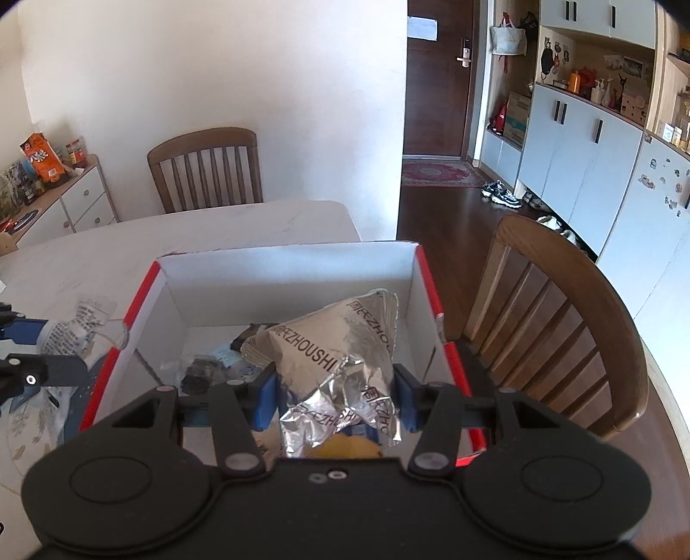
**which one is more distant the white marble table at pixel <108, 254> or the crinkled silver foil packet at pixel <340, 357>**
the white marble table

**Which is nearer to us in this shot, the box at pixel <293, 267> or the wooden chair at pixel <556, 314>?**
the box

**Compared with the surface at <482, 167>, is the surface at <186, 233> closer to the camera?**
yes

**Which object, the surface at <431, 533> or the surface at <258, 97>, has more distance to the camera?**
the surface at <258, 97>

**Between the surface at <358, 202> and the surface at <199, 152>, what's closest to the camera?**
the surface at <199, 152>

